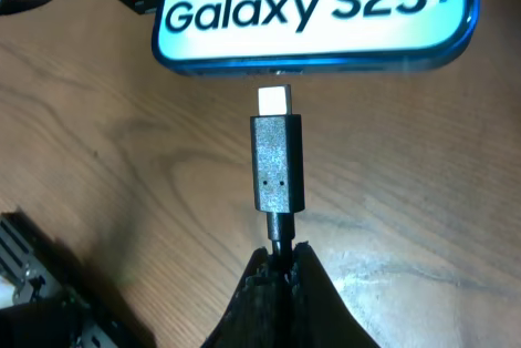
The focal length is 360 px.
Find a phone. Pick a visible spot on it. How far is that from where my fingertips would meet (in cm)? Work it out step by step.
Where the fingertips would meet: pixel (272, 279), depth ≈ 9.5 cm
Phone: pixel (268, 10), depth ≈ 7.9 cm
Forward = object depth - fingertip depth = 7.9 - 9.5 = -1.6 cm
Right of the fingertips ≈ -0.1 cm
Down from the fingertips ≈ -6.5 cm
Straight-line distance = √(forward² + right² + down²) = √((-1.6)² + (-0.1)² + (-6.5)²) = 6.7 cm
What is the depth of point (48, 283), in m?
0.389
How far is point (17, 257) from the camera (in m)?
0.435
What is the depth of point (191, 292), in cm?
32.5
